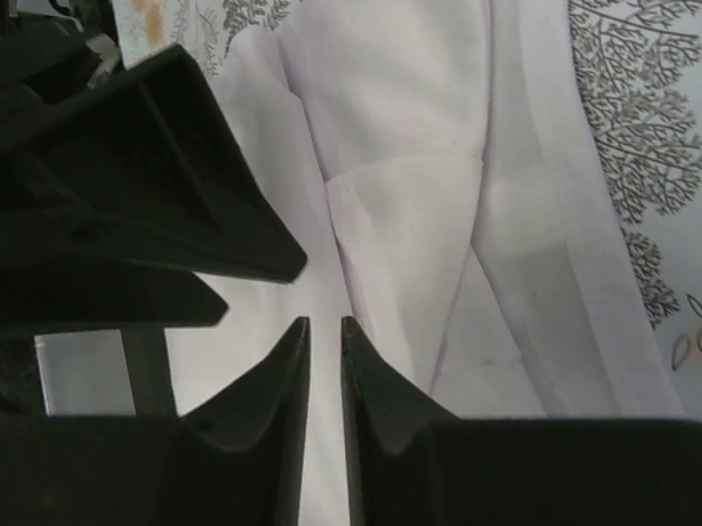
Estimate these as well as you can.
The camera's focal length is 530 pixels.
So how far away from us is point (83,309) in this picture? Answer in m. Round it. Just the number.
0.17
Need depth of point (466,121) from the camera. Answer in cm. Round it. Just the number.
17
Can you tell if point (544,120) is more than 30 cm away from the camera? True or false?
false
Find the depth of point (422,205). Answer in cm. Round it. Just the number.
19
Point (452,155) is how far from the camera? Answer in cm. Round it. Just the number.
18
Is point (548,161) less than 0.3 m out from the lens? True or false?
true
